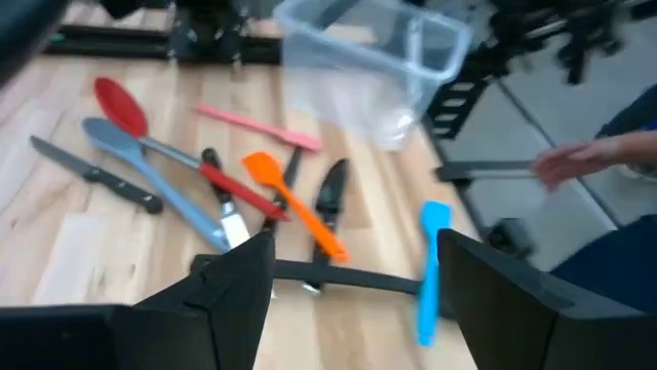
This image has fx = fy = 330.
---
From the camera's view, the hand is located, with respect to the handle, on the right.
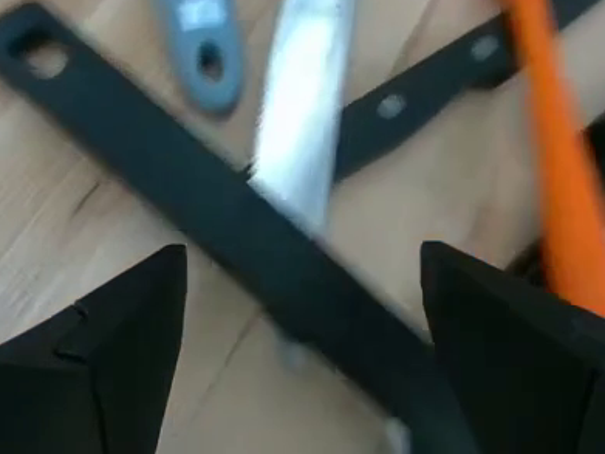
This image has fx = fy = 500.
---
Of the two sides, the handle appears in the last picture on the left.
